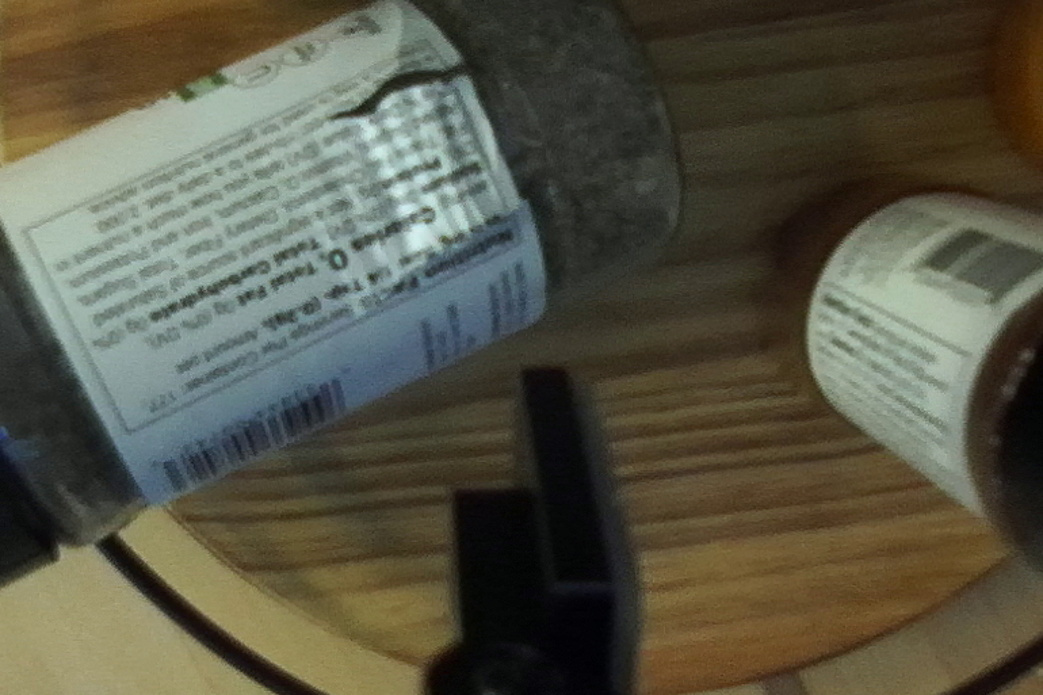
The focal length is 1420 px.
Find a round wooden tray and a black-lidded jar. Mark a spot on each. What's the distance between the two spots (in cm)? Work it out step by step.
Round wooden tray: at (816, 20), depth ≈ 24.9 cm
Black-lidded jar: at (130, 310), depth ≈ 18.6 cm
Offset in the image plane ≈ 12.1 cm
Depth offset = 24.9 - 18.6 = 6.3 cm
Total distance = sqrt(offset in the image plane^2 + depth offset^2) = sqrt(12.1^2 + 6.3^2) = 13.6 cm
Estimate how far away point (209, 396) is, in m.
0.192
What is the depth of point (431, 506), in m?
0.270
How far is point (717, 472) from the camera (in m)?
0.270
